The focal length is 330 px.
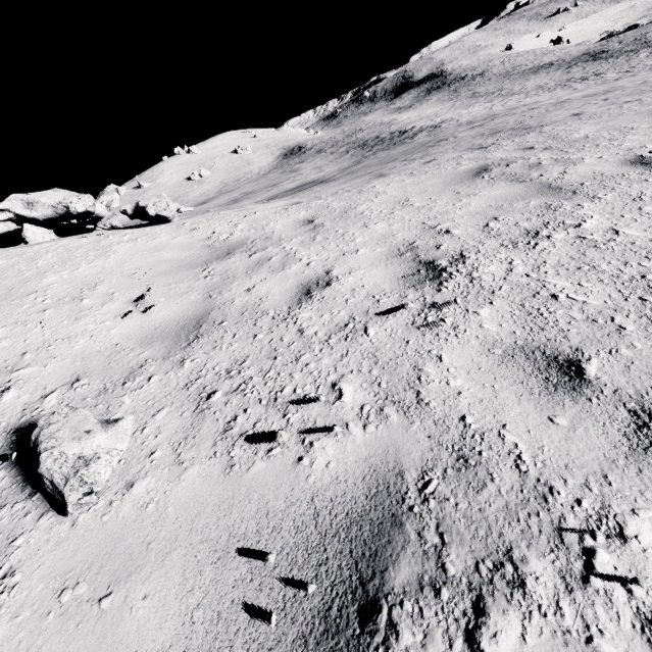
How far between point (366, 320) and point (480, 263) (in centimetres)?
110

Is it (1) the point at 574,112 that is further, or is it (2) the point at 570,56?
(2) the point at 570,56

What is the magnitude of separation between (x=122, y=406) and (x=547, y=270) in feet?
10.3

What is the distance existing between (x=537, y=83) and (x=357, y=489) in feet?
253

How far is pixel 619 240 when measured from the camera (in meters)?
2.45

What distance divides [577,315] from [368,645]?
189 cm

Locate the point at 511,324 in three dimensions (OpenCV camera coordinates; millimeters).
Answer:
(1112, -7, 1954)

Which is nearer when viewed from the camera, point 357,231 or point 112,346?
point 112,346

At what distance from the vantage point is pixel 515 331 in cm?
190

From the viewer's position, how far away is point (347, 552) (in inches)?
46.5

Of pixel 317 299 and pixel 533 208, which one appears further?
pixel 533 208

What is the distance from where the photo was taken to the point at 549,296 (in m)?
2.09

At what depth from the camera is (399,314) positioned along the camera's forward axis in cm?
234

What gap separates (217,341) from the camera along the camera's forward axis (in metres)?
2.68

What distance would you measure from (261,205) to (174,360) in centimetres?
539

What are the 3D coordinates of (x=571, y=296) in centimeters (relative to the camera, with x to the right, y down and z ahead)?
(153, -18, 203)

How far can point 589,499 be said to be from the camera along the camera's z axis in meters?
1.13

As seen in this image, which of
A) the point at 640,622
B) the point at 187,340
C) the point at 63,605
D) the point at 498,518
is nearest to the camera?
the point at 640,622

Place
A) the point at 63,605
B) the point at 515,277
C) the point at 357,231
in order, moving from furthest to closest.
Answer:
1. the point at 357,231
2. the point at 515,277
3. the point at 63,605

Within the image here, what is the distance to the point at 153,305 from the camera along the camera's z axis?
3.50m

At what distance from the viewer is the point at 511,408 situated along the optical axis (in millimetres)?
1492

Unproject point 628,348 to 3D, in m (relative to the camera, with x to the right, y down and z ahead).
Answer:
(1.48, 0.11, 1.60)

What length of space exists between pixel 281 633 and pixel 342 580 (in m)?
0.24
